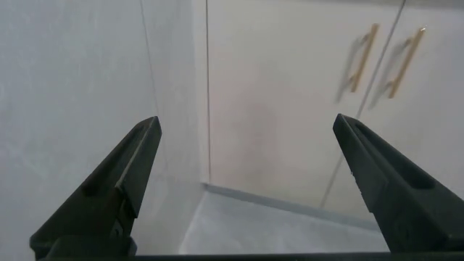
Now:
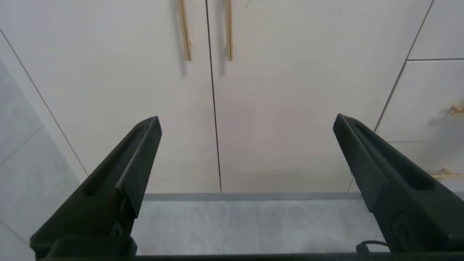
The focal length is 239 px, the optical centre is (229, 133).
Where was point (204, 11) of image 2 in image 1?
[380, 54]
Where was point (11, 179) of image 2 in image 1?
[176, 160]
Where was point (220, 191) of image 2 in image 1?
[319, 207]
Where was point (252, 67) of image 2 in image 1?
[403, 104]
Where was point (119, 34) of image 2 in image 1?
[298, 61]
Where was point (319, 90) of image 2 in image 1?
[460, 133]
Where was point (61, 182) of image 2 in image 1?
[194, 170]
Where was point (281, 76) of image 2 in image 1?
[427, 116]
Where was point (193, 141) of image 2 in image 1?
[318, 157]
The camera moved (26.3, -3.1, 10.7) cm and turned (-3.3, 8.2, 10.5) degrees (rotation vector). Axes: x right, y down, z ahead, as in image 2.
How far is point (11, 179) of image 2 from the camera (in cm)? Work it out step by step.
Match in image 1: (176, 160)
Lens distortion: small
Without the rotation = (176, 160) rotated by (3.3, -8.2, -10.5) degrees = (144, 160)
Parallax in x = 144 − 11 = 133 px
Pixels from centre = 144 − 229 = -85 px
Depth = (focal length × move right − pixels from centre × move ahead) ÷ parallax = (239 × 26.3 − (-85) × 10.7) ÷ 133 = (6285.7 − (-909.5)) ÷ 133 = 7195.2 ÷ 133 = 54.1 cm
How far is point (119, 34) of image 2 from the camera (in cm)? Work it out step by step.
Match in image 1: (298, 61)
Lens distortion: small
Without the rotation = (298, 61) rotated by (3.3, -8.2, -10.5) degrees = (248, 40)
Parallax in x = 248 − 119 = 129 px
Pixels from centre = 248 − 229 = 19 px
Depth = (focal length × move right − pixels from centre × move ahead) ÷ parallax = (239 × 26.3 − 19 × 10.7) ÷ 129 = (6285.7 − 203.3) ÷ 129 = 6082.4 ÷ 129 = 47.2 cm
